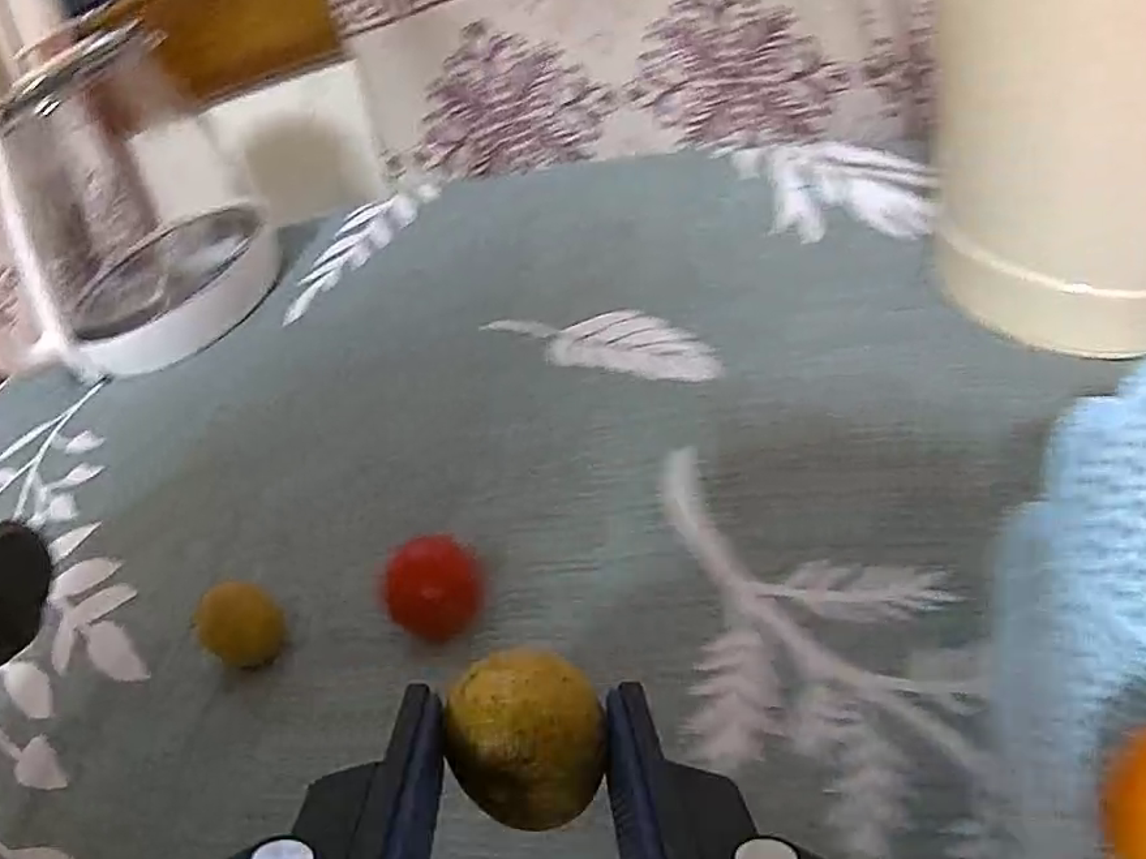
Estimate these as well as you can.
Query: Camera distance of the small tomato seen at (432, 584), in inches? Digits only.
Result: 8.7
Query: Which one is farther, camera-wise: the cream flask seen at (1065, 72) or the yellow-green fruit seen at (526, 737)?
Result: cream flask
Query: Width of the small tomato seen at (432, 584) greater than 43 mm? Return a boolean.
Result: false
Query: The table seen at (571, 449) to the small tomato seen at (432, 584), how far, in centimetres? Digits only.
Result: 7.8
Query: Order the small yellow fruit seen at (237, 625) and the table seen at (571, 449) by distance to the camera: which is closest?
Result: small yellow fruit
